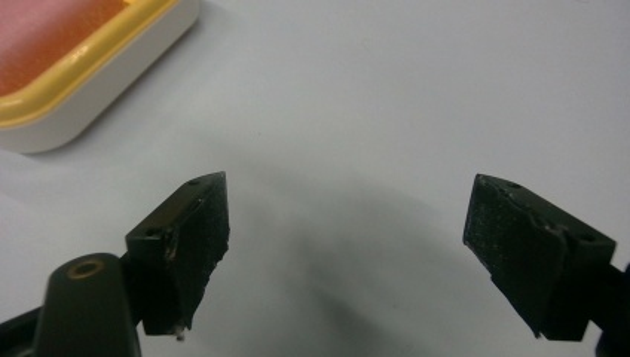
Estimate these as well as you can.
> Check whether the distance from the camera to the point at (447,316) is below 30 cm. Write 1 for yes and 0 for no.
1
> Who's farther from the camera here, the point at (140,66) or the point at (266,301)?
point at (140,66)
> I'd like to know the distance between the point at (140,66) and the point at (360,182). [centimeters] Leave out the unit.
12.6
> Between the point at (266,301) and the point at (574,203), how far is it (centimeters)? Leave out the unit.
17.6
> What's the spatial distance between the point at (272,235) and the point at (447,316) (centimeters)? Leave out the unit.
8.5
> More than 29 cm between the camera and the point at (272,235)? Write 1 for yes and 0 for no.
0
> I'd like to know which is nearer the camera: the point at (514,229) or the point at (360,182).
point at (514,229)
